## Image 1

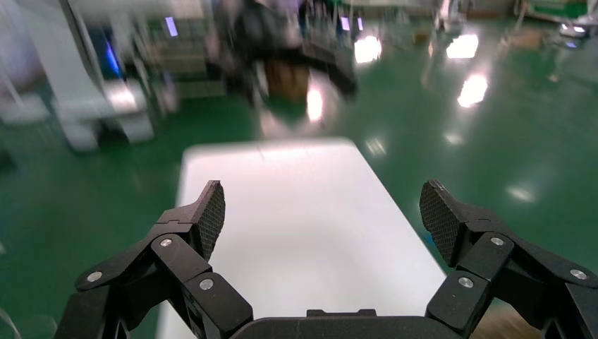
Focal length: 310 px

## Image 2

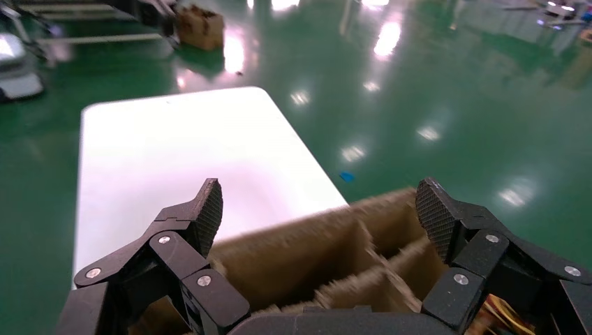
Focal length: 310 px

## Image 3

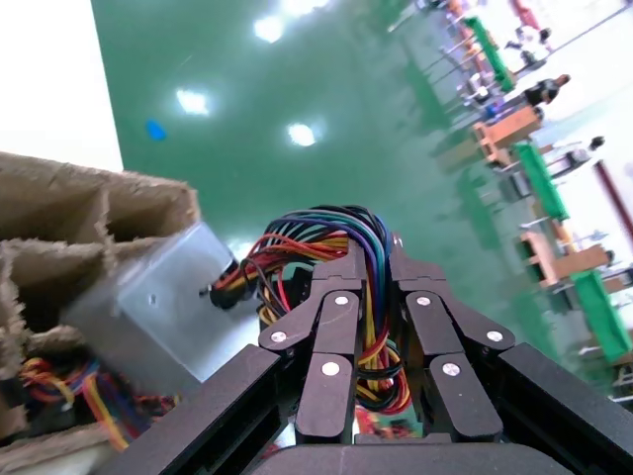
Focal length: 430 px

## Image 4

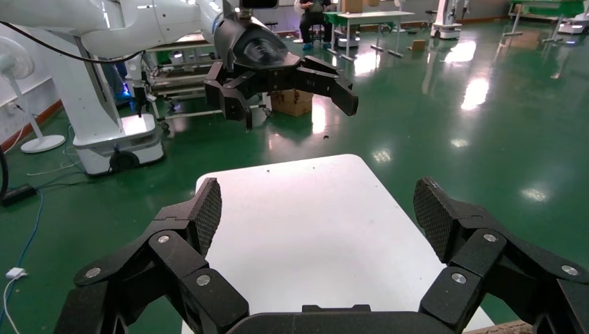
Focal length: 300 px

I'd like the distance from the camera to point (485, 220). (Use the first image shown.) 11.0 cm
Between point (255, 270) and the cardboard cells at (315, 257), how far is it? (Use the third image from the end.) 8.4 cm
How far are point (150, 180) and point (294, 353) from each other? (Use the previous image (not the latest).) 45.3 cm
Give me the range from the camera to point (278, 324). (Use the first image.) 6.7 cm
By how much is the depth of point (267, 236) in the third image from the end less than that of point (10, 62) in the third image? 38.1 cm
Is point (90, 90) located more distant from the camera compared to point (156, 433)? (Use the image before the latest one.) Yes
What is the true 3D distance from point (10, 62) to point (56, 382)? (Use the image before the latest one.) 61.4 cm
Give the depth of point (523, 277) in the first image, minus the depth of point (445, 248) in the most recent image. -2.8 cm
